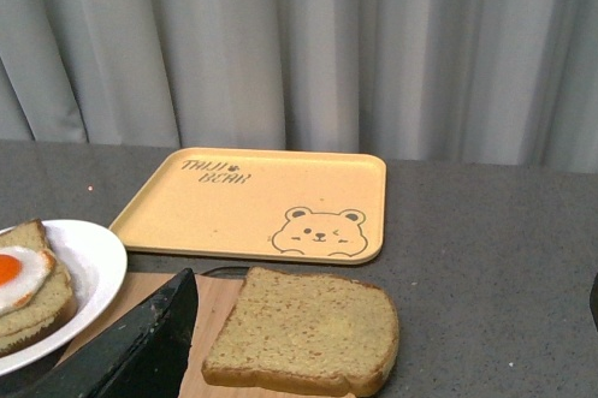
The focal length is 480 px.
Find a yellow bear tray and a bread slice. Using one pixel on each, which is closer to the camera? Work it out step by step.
Yellow bear tray: at (273, 205), depth ≈ 60.7 cm
Bread slice: at (313, 333), depth ≈ 38.8 cm
Comparison: 38.8 < 60.7
Closer: bread slice
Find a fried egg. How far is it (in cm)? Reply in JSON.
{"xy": [0, 279], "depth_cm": 41.5}
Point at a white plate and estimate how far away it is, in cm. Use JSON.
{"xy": [94, 255], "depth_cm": 48.1}
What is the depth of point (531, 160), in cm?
71.2
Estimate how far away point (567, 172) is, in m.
0.68
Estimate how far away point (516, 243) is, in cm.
53.9
